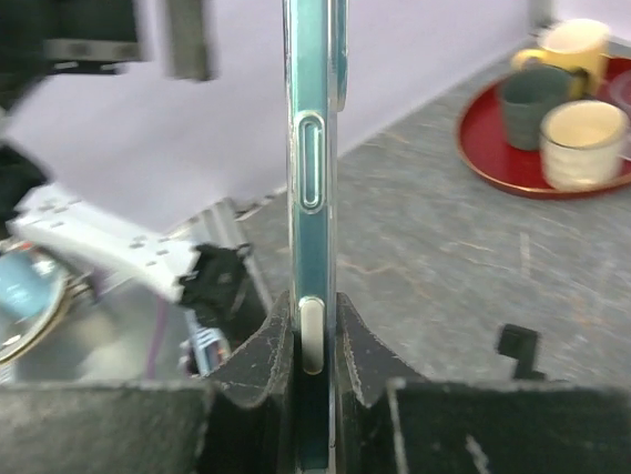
As seen in the photo, which lies farther from the camera: the spot at column 135, row 227 or the spot at column 219, row 83?
Answer:
the spot at column 219, row 83
Can you tell how far the spot at column 516, row 98 is from the camera (centimeters)? No need to be exact.
Answer:
61cm
Camera distance of the spot at column 287, row 329 (centimeters)? No need to be exact.
Answer:
11cm
Compute the depth of the spot at column 317, row 198 in camera coordinates. Report lengths in centimeters. No need to be exact.
Answer:
10cm
